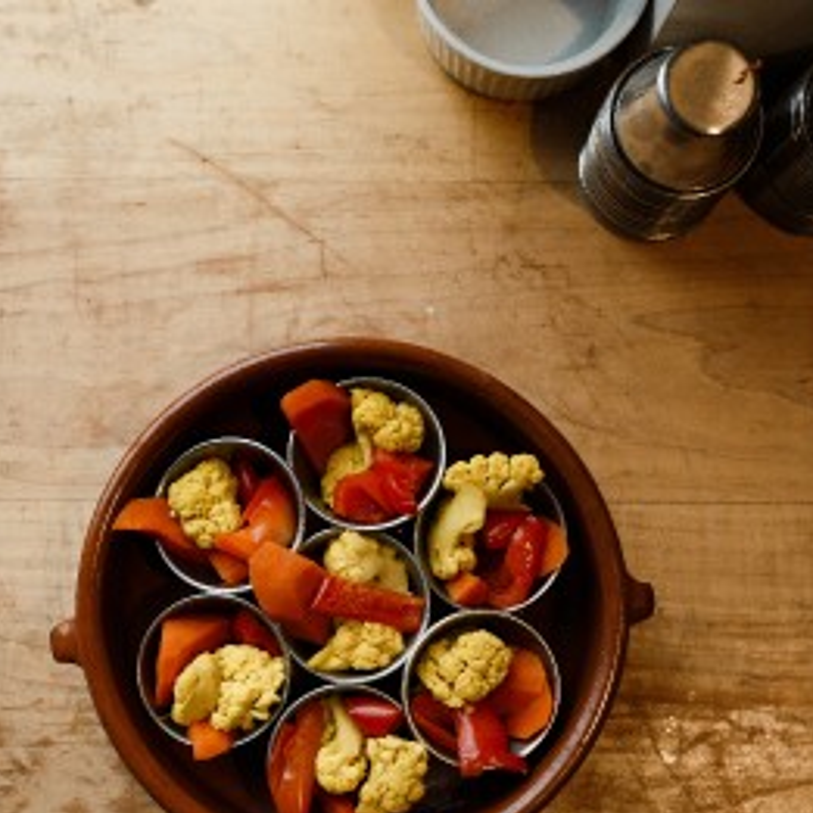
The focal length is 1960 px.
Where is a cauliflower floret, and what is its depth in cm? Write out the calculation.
Position in the image: (228, 686)
Edges: (172, 702), (285, 674)
Apparent size = √((285 - 172)² + (702 - 674)²) = 116 px
Physical size ≈ 5.4 cm
Distance from the camera = focal length × physical size / apparent size = 1960 × 5.4 / 116 = 91.2 cm
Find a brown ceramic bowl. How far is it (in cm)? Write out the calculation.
Position in the image: (238, 777)
Edges: (51, 646), (649, 590)
Apparent size = √((649 - 51)² + (646 - 590)²) = 601 px
Physical size ≈ 28.1 cm
Distance from the camera = focal length × physical size / apparent size = 1960 × 28.1 / 601 = 91.6 cm
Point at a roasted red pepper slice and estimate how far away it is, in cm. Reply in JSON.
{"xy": [297, 767], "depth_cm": 92.3}
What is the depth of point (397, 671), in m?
0.929
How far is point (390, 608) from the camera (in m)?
0.923
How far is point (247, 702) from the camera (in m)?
0.911
